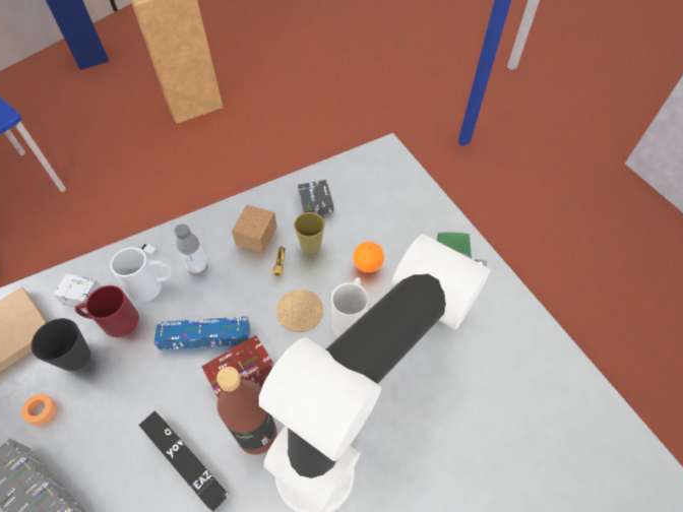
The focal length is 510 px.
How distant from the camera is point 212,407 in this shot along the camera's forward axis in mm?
984

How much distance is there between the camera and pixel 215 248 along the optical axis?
46.97 inches

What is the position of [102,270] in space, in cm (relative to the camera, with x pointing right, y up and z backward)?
(-55.0, -3.4, -115.8)

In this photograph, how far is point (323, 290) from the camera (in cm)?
113.1

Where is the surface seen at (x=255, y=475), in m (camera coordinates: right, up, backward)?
(-0.156, -0.398, -0.916)

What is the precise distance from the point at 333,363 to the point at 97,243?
202.3 cm

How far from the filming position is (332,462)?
746 mm

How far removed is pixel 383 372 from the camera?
0.669 metres

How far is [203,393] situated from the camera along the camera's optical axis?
1000 mm

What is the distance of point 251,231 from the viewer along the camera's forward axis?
3.771ft

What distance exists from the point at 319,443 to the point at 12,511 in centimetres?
59.0

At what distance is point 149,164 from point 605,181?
228.3cm

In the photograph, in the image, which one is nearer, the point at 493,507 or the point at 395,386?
the point at 493,507

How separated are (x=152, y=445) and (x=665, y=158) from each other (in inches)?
97.46

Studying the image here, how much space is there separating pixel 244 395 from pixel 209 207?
63.1cm

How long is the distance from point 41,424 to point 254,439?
1.453ft

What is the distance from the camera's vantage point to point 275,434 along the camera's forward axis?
3.099 feet

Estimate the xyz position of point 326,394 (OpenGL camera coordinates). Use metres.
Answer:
(-0.018, -0.163, -0.598)

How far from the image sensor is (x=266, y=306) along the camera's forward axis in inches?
43.63
